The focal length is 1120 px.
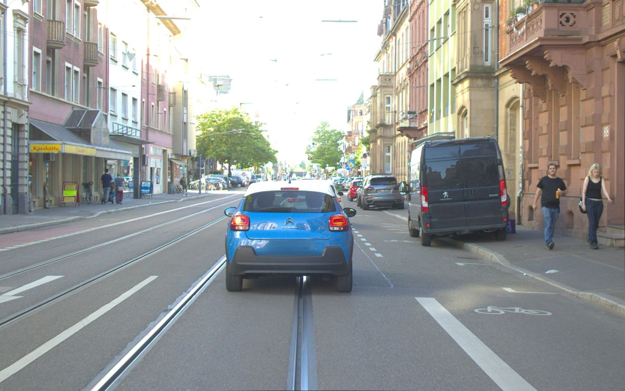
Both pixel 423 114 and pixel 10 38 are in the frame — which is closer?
pixel 10 38

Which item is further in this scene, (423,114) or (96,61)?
(423,114)

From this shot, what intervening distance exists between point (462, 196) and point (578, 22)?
192 inches

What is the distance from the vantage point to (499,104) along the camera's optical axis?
38.9 m

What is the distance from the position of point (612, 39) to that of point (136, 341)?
1730cm

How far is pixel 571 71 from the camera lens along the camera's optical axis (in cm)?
2794

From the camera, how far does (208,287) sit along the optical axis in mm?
15647

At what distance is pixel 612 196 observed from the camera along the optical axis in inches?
986

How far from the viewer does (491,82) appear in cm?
3883

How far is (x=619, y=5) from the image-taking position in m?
24.5

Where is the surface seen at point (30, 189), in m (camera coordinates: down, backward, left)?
(-0.08, -44.76, 11.23)

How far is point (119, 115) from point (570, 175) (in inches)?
1561

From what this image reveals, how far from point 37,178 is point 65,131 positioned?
3.00 metres

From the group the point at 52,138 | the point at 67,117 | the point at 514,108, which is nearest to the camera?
the point at 514,108

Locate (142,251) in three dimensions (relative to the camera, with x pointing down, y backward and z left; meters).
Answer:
(1.20, -22.43, 3.38)

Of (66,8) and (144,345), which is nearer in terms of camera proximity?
(144,345)

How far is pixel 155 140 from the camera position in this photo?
7391 cm

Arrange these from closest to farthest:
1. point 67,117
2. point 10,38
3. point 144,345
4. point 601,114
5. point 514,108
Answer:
point 144,345 → point 601,114 → point 514,108 → point 10,38 → point 67,117

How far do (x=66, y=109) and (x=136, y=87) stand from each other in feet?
64.3

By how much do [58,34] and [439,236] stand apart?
91.9ft

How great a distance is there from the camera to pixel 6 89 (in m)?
40.5

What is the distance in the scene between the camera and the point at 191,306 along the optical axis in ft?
44.2

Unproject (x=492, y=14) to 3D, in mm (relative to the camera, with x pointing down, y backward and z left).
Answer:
(-6123, -38944, -6360)
